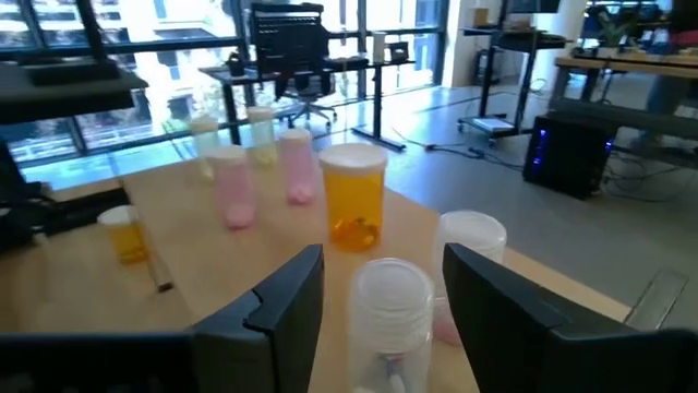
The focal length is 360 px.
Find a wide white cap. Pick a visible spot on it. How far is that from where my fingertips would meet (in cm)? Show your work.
Where the fingertips would meet: at (390, 257), depth ≈ 10.9 cm
Wide white cap: at (229, 154), depth ≈ 25.0 cm
Ahead = object depth − fingertip depth = 25.0 − 10.9 = 14.1 cm
Right of the fingertips ≈ -10.0 cm
Down from the fingertips ≈ -4.9 cm
Distance = √(ahead² + right² + down²) = √(14.1² + (-10.0)² + (-4.9)²) = 18.0 cm
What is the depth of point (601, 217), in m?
2.13
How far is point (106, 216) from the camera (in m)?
0.44
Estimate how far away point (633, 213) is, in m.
2.17
